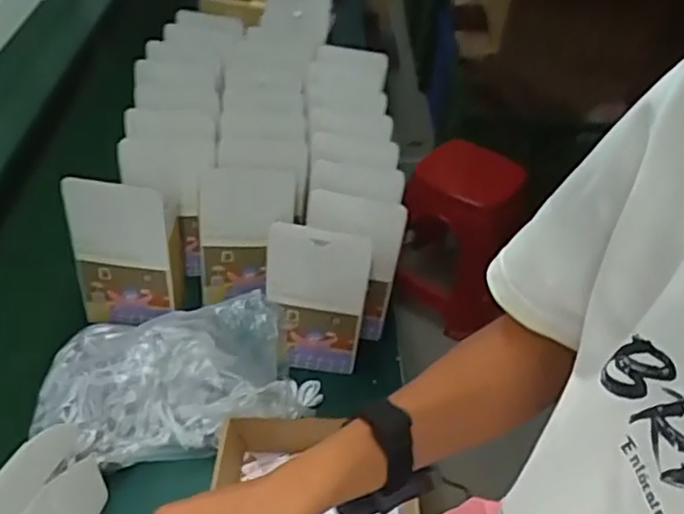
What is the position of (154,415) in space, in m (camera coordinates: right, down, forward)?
(-0.214, 0.181, 0.768)

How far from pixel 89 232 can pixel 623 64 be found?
5.461 feet

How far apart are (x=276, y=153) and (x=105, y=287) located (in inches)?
10.86

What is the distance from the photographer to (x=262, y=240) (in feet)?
2.91

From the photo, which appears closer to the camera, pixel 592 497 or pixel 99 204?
pixel 592 497

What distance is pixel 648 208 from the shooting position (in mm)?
333

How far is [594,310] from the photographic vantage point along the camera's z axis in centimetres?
37.0

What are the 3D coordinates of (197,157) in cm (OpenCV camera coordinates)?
(-19.0, -13.1, 88.3)

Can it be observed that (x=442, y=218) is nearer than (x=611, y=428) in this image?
No

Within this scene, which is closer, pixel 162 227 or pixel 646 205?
pixel 646 205

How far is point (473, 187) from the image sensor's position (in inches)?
67.89

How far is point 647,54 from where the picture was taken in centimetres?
192.5

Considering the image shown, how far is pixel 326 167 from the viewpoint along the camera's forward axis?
83.6cm

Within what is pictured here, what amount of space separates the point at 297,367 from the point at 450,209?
36.65 inches

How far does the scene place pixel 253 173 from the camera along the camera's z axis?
0.80 meters

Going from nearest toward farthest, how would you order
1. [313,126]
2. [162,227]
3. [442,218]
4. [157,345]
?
[157,345] → [162,227] → [313,126] → [442,218]

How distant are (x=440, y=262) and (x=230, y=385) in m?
1.03

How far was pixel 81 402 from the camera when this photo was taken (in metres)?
0.72

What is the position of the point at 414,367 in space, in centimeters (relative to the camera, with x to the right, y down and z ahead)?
(19.7, 30.0, 182.3)

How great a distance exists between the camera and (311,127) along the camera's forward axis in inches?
36.67

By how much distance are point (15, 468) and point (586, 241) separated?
1.466ft

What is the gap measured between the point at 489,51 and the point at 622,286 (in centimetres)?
180.3

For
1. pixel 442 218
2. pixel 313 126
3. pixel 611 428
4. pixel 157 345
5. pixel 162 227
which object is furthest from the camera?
pixel 442 218
